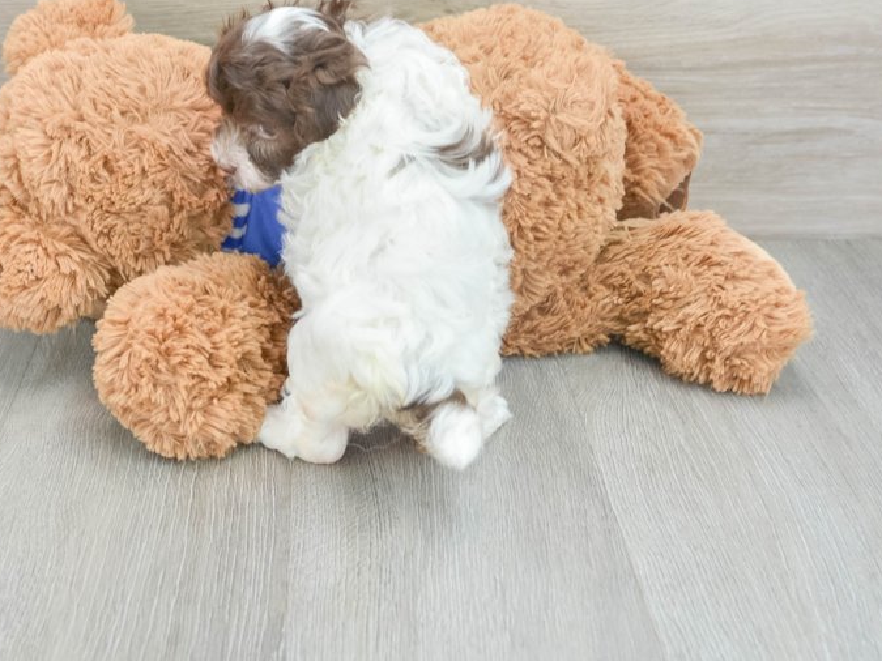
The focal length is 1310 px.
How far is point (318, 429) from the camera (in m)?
0.718
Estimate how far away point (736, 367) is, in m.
0.788
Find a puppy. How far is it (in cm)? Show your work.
Pixel: (373, 225)
Edges: (318, 5), (439, 460)
Size in pixels = sqrt((439 - 318)**2 + (460 - 5)**2) = 471 px
Actual size ~ 24.2 cm
Distance = focal length * actual size / size in pixels = 1310 * 24.2 / 471 = 67.3 cm
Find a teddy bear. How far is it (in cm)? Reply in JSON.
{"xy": [229, 316], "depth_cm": 73.6}
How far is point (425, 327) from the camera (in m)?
0.666
